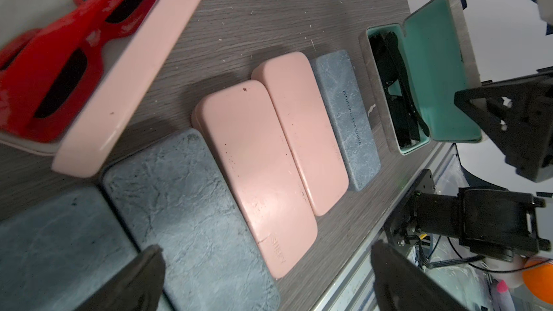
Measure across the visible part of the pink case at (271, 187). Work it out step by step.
True size: about 15.9 cm
Endpoints: (220, 91), (305, 251)
Apparent size = sqrt((305 - 220)^2 + (251 - 91)^2) = 181 px
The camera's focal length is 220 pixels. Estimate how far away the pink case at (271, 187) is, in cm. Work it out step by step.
Depth = focal length * true size / apparent size = 220 * 15.9 / 181 = 19.3 cm
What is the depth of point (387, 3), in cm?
45.2
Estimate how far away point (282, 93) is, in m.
0.215
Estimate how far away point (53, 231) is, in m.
0.110
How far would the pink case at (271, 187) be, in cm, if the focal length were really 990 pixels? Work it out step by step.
Depth = focal length * true size / apparent size = 990 * 15.9 / 181 = 87.0 cm
